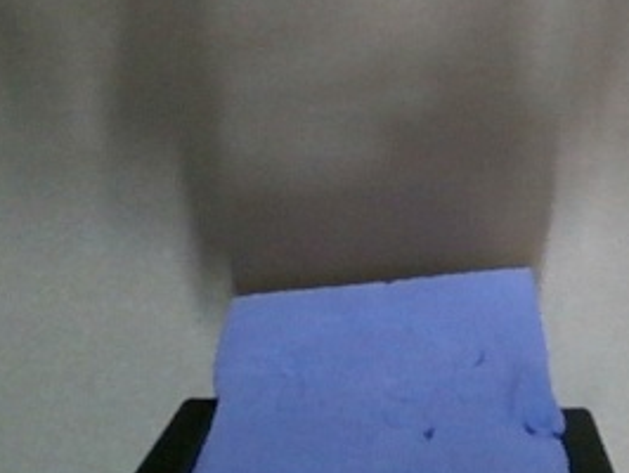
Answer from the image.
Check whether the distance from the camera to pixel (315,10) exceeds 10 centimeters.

Yes

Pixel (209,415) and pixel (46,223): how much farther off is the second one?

3 centimeters

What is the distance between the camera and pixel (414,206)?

18 centimeters

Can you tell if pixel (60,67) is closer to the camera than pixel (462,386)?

No

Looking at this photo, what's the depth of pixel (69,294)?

19 centimeters

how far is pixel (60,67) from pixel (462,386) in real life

9 centimeters

